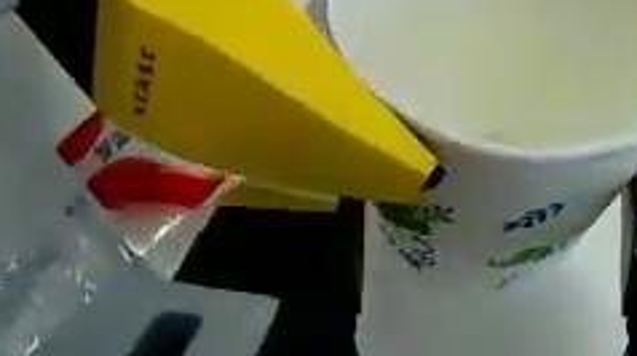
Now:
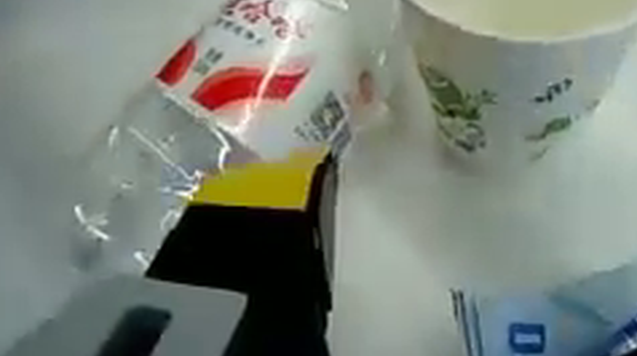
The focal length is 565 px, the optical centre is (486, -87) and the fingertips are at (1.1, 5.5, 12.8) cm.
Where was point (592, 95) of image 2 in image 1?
[580, 222]
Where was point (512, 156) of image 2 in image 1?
[469, 282]
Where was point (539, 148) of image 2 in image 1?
[505, 276]
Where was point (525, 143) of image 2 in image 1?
[488, 268]
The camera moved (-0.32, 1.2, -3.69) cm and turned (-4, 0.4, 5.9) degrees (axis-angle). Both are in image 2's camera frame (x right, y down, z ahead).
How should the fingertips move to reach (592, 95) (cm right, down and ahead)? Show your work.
Match in image 1: (580, 222)
Lens distortion: too large to triangulate
Estimated depth ≈ 14.3 cm
Right of the camera ≈ 2.8 cm
Down from the camera ≈ 4.8 cm
From the fingertips = (right, down, depth) - fingertips = (2.8, 4.8, 14.3) - (1.1, 5.5, 12.8) = (1.7, -0.7, 1.5) cm
If I closed now, would that point be between the fingertips? no
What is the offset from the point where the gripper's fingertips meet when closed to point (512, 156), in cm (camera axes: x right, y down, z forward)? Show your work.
Match in image 1: (469, 282)
Lens distortion: too large to triangulate
Estimated depth ≈ 15.8 cm
Right of the camera ≈ 0.8 cm
Down from the camera ≈ 7.3 cm
From the fingertips = (right, down, depth) - fingertips = (0.8, 7.3, 15.8) - (1.1, 5.5, 12.8) = (-0.3, 1.8, 3.0) cm
If I closed now, would that point be between the fingertips? no
